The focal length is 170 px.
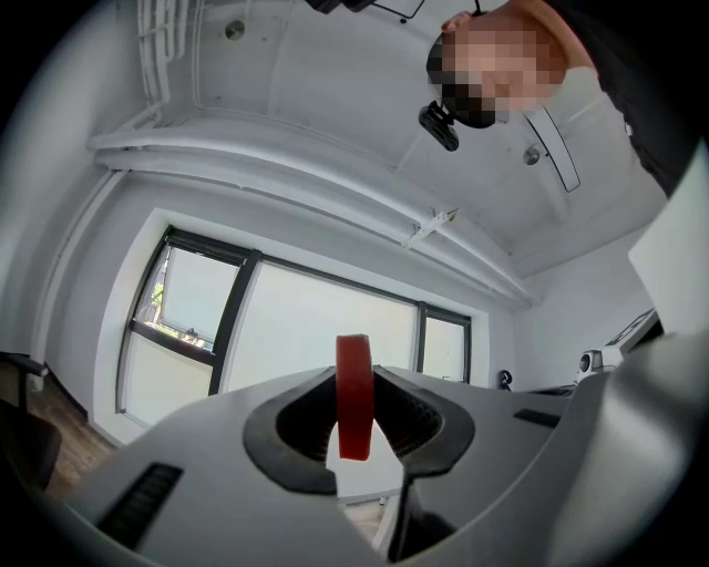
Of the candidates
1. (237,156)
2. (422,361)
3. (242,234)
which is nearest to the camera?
(237,156)

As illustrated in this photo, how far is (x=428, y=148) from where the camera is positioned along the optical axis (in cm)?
133.7

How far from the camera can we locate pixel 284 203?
1.024 metres

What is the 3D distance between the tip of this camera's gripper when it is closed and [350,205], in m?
1.008

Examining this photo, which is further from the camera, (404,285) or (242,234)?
(404,285)

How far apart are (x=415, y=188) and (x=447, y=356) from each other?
6.383 feet

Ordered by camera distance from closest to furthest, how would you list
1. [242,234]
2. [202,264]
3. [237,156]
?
[237,156] < [242,234] < [202,264]

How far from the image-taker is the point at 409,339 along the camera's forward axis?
1.612 metres

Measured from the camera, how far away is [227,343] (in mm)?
968

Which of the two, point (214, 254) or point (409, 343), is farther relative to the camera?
point (409, 343)

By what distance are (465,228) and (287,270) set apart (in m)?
2.151

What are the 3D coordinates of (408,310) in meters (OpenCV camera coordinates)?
(0.561, 0.260, 1.691)

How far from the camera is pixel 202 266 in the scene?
3.697ft

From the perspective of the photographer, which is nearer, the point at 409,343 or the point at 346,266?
the point at 346,266

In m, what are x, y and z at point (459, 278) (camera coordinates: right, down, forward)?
(1.086, -0.076, 1.573)

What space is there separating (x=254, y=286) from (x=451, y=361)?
7.116ft

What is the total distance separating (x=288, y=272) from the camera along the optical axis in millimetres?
1345

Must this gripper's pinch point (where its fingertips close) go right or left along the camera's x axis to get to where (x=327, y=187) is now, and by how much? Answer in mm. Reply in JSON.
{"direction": "left", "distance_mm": 167}

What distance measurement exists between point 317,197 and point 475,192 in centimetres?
194.7

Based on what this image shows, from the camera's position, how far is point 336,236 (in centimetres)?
121.1

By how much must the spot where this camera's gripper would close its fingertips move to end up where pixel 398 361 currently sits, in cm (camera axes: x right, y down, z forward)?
(41.3, 67.6, 139.3)

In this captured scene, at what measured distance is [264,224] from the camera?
1030 millimetres

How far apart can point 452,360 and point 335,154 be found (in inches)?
100.58

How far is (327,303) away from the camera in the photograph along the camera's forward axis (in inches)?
55.25

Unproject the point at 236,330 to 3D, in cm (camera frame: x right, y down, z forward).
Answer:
(-85.6, 32.6, 105.2)

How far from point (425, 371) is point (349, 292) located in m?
1.133

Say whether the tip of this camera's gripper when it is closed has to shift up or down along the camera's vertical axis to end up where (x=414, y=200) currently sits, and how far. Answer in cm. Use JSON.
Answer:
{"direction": "up", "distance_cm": 54.8}
